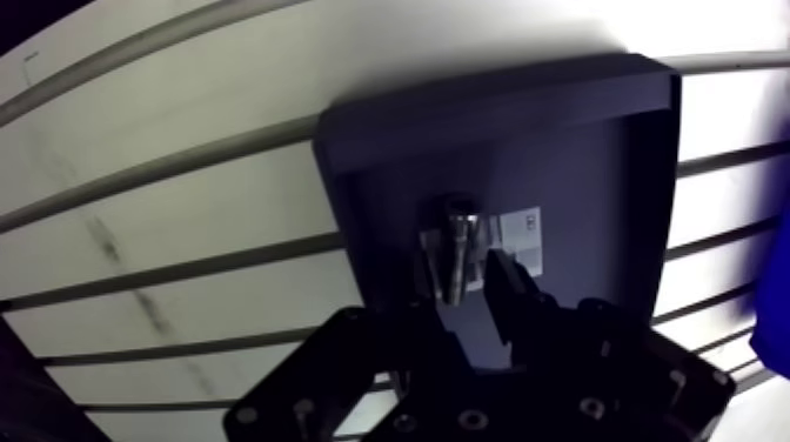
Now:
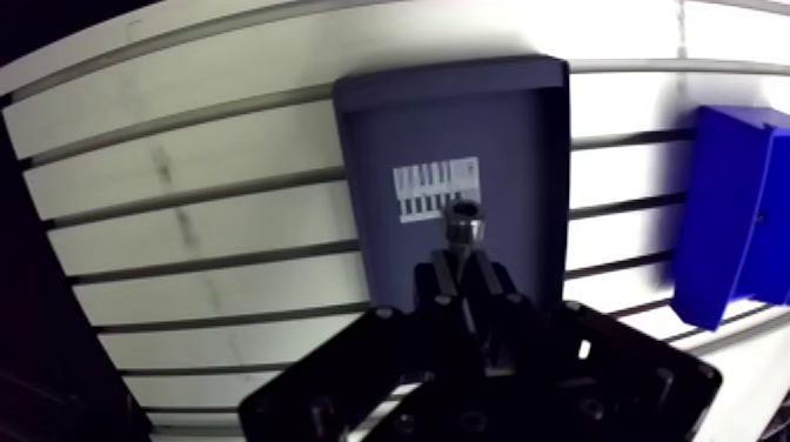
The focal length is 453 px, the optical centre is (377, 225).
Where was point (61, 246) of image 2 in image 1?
[20, 328]
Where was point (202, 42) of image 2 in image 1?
[123, 74]
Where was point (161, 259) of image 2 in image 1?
[132, 344]
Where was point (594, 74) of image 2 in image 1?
[692, 77]
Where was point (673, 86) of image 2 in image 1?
[779, 87]
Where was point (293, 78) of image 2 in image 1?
[258, 112]
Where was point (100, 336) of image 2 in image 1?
[86, 415]
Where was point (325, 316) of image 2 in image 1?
hidden
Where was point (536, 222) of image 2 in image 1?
[611, 278]
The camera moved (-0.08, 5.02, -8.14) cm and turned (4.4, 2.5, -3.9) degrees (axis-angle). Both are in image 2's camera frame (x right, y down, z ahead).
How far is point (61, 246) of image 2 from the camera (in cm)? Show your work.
Match in image 1: (20, 328)
Lens distortion: too large to triangulate
Estimated depth ≈ 28.2 cm
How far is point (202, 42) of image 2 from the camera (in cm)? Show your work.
Match in image 1: (123, 74)
Lens distortion: too large to triangulate
Estimated depth ≈ 22.7 cm
